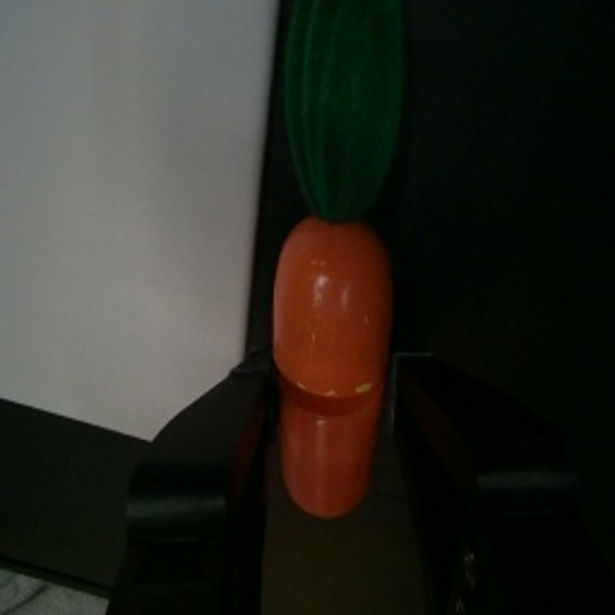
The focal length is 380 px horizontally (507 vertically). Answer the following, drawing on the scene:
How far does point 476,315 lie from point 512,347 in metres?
0.015

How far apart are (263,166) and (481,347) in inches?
3.27

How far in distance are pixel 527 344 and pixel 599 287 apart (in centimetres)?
2.3

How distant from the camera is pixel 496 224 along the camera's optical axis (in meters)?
0.111

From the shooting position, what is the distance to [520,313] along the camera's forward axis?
0.119 m

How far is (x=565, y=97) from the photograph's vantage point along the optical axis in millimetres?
97

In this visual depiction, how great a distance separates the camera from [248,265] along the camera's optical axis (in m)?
0.125

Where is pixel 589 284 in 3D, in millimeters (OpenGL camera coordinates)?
(85, 5, -113)

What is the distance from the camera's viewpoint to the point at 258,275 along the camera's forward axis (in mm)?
126

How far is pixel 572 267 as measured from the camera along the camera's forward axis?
11.2cm

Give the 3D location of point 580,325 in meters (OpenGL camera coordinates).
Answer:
(0.085, -0.005, -0.117)

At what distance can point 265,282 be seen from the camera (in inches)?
4.99

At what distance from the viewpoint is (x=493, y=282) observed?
11.7 centimetres

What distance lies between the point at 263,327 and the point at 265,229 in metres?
0.027

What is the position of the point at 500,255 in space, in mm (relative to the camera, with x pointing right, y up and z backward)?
(58, 11, -114)

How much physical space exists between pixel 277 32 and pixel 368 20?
26mm

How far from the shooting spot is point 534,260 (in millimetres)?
113

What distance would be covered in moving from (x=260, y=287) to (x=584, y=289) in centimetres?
10.1
